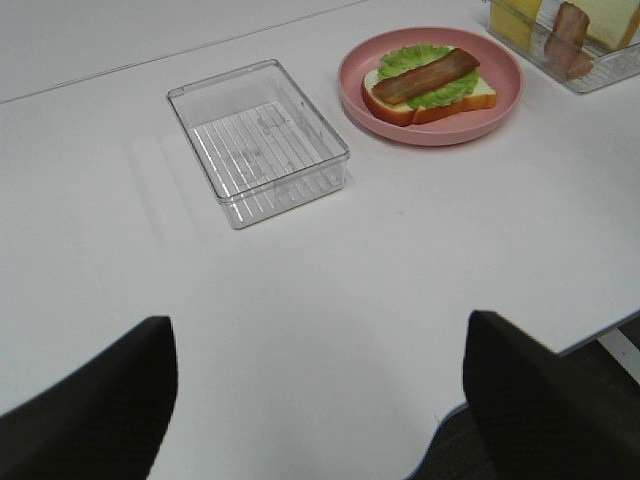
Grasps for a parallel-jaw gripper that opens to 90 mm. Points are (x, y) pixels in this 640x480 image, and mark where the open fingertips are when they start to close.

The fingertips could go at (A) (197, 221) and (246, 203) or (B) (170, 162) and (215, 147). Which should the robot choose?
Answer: B

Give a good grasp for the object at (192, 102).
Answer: [[276, 118], [319, 101]]

